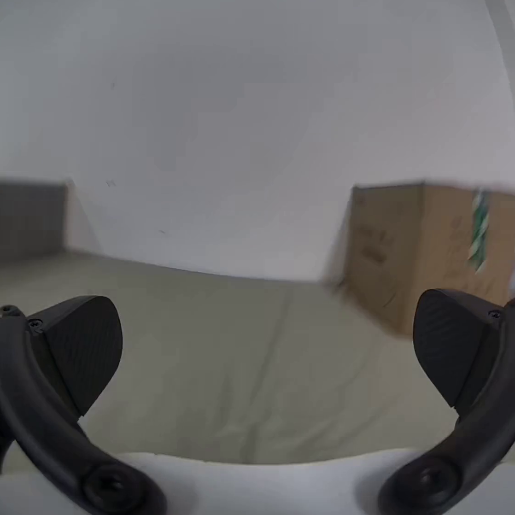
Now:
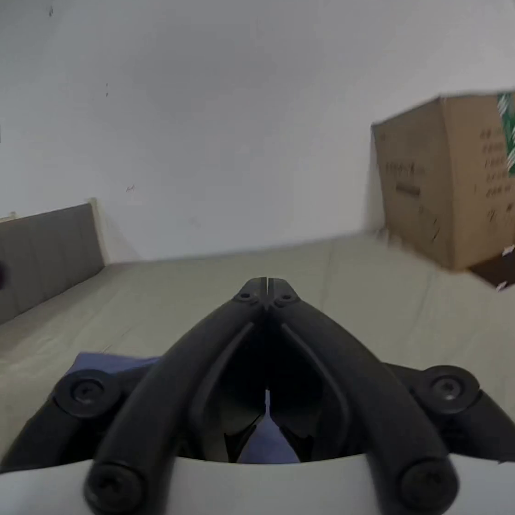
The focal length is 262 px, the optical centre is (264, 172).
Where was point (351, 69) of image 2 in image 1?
[348, 131]
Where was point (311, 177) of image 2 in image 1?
[285, 221]
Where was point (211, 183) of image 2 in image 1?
[190, 200]
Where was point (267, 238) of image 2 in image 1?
[229, 267]
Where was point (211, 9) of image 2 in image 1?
[238, 36]
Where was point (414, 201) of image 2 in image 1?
[376, 266]
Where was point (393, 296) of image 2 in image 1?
[342, 347]
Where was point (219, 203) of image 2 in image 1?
[192, 221]
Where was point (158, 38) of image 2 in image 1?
[179, 46]
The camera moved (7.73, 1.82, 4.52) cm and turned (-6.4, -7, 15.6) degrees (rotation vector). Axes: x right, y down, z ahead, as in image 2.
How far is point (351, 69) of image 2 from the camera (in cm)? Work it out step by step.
Same point in image 1: (348, 131)
Lens distortion: too large to triangulate
Depth: about 118.0 cm
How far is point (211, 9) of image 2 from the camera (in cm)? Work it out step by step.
Same point in image 1: (238, 36)
Lens distortion: too large to triangulate
Depth: about 121.9 cm
